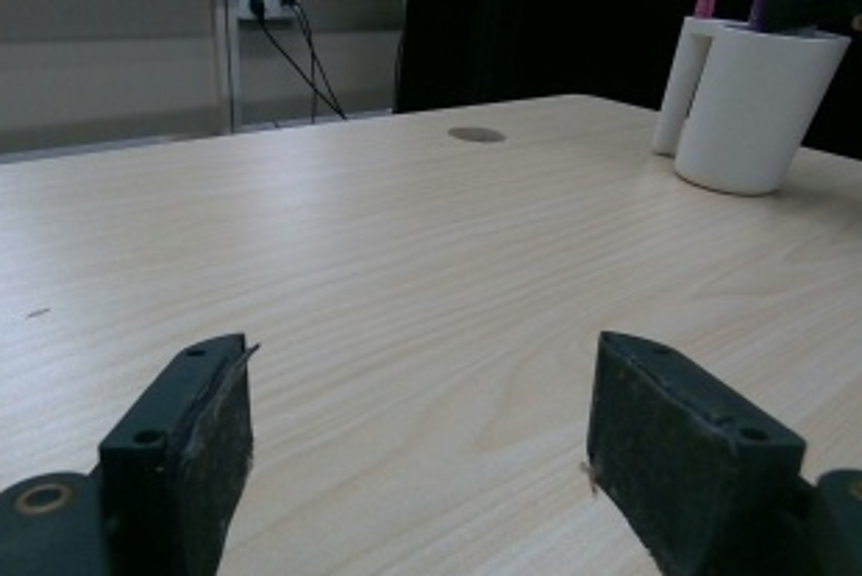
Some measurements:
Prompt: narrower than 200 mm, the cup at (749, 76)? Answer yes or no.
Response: Yes.

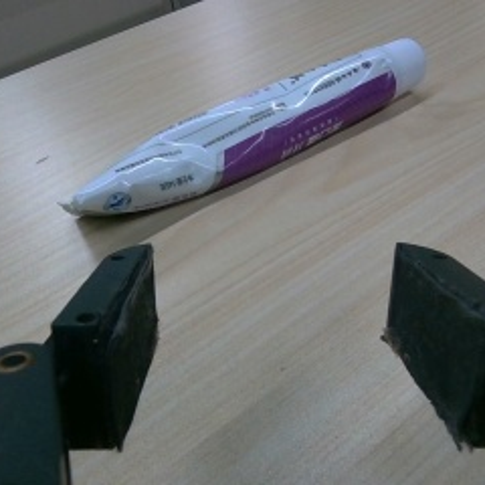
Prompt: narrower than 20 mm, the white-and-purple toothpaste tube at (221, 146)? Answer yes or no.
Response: No.

